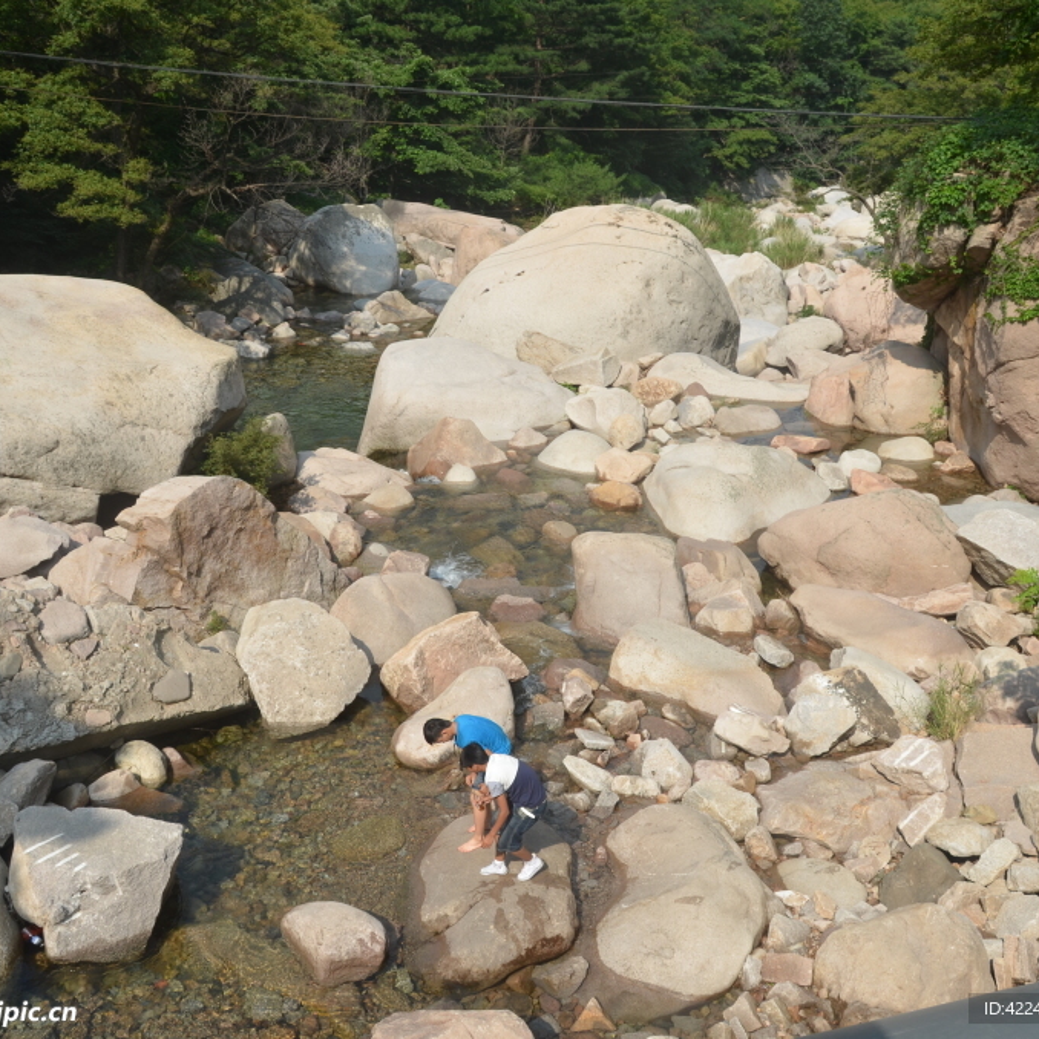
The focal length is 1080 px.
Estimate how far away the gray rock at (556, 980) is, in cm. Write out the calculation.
Opposite edges: (531, 976), (586, 976)
True size: about 30.2 cm
Apparent size = 586 - 531 = 55 px
Distance = focal length * true size / apparent size = 1080 * 30.2 / 55 = 593.0 cm
